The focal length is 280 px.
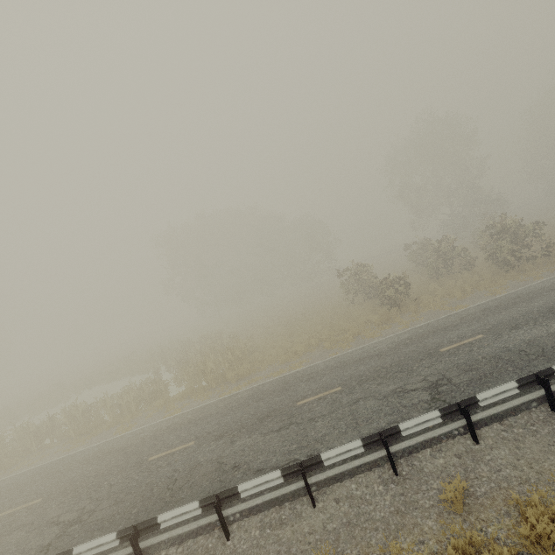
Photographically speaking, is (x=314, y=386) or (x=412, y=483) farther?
(x=314, y=386)

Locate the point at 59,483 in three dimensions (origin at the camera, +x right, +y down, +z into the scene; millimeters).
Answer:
(-8544, 8057, 10962)

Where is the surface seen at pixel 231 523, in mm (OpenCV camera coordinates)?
(-1094, 5832, 6645)

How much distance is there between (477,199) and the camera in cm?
3431

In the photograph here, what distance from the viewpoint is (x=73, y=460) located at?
504 inches

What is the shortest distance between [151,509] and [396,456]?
6.82 metres

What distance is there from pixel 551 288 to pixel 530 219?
31925 millimetres

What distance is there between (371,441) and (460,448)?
2.03 m

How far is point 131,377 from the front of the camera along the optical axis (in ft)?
94.3

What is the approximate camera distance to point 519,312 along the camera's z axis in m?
11.7

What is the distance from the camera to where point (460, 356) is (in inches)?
390

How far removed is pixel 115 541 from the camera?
21.3ft

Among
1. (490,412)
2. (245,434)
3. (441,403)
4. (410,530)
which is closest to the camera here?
(410,530)

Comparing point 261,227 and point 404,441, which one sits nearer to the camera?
point 404,441

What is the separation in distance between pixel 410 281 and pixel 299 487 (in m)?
21.8

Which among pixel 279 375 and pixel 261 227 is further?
pixel 261 227

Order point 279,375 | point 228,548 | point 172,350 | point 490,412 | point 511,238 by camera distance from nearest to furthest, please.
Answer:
point 228,548
point 490,412
point 279,375
point 511,238
point 172,350

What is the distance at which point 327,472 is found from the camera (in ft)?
23.0

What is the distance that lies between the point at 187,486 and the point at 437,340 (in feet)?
34.5
